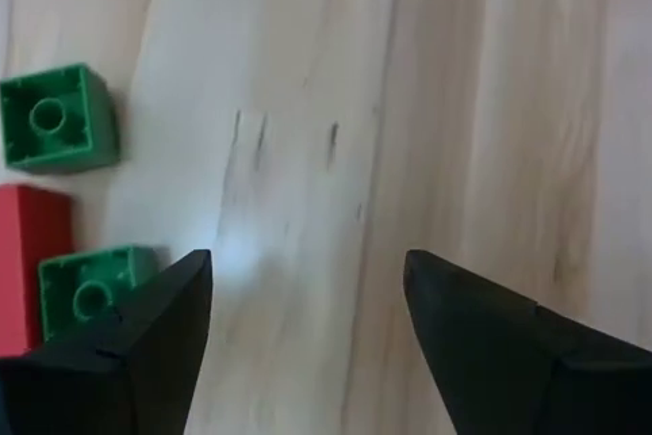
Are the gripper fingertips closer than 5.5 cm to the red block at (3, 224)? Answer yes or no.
no
